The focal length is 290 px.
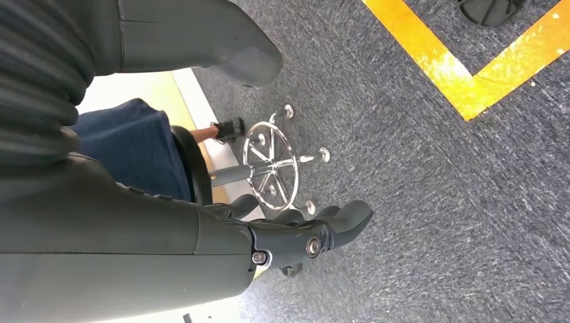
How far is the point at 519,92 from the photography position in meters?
0.516

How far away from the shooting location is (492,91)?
55.0 centimetres

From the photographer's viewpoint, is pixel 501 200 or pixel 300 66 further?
pixel 300 66

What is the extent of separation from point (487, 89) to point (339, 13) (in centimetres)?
43.0

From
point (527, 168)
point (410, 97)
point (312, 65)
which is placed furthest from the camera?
point (312, 65)

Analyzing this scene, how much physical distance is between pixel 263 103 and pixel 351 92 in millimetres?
519

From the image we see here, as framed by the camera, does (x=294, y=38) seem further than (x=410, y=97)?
Yes

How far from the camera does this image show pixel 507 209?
0.592 metres

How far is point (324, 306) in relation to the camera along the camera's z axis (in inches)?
54.33

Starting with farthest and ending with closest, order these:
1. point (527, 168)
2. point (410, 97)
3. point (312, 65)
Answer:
point (312, 65), point (410, 97), point (527, 168)

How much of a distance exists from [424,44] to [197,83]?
147.1cm

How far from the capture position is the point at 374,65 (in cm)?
75.0

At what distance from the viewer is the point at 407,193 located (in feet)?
2.582

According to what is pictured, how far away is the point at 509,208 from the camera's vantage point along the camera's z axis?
58.9 centimetres

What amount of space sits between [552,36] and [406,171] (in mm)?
393

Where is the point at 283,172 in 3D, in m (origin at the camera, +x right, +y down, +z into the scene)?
(0.000, 0.032, 1.270)

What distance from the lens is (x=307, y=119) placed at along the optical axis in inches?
41.22

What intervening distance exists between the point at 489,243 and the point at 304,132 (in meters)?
0.657

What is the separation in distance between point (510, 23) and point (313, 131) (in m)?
0.626

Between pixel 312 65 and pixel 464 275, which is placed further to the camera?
pixel 312 65

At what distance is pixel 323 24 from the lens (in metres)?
0.849

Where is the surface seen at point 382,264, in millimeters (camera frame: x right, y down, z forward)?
(327, 327, 955)

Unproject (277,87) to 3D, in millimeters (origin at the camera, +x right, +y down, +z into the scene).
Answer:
(-27, -305, 1141)
